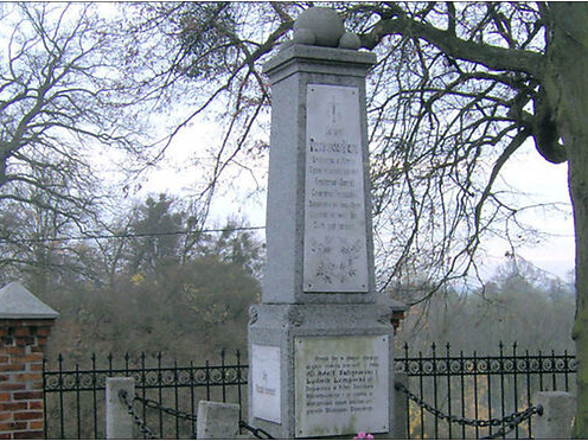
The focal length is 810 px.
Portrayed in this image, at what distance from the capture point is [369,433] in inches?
227

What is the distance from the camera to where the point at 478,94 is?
34.9 feet

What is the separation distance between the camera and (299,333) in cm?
557

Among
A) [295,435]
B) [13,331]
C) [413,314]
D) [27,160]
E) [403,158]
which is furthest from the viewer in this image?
[27,160]

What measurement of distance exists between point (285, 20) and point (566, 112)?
4241 millimetres

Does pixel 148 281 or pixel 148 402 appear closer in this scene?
pixel 148 402

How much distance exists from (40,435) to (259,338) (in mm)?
2368

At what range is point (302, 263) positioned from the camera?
5731 millimetres

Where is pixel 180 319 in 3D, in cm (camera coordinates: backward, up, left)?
(-1850, -225, 258)

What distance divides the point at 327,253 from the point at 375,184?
453 cm

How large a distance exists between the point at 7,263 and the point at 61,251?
1.15 metres

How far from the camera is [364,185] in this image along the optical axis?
594 centimetres

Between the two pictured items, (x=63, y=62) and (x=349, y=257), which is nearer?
(x=349, y=257)

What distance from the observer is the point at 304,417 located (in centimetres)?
558

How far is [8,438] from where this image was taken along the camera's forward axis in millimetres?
6876

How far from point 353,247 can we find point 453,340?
55.6 ft

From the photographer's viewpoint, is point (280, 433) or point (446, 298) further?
point (446, 298)

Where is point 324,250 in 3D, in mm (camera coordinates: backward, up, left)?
(-5798, -216, -215)

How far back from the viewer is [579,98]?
311 inches

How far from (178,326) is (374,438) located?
13176 mm

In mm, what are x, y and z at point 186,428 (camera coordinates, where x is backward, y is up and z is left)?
(-16803, -4302, 2218)

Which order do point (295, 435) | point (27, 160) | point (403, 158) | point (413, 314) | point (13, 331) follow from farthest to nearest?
1. point (27, 160)
2. point (413, 314)
3. point (403, 158)
4. point (13, 331)
5. point (295, 435)

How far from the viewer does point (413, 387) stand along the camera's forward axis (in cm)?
2119
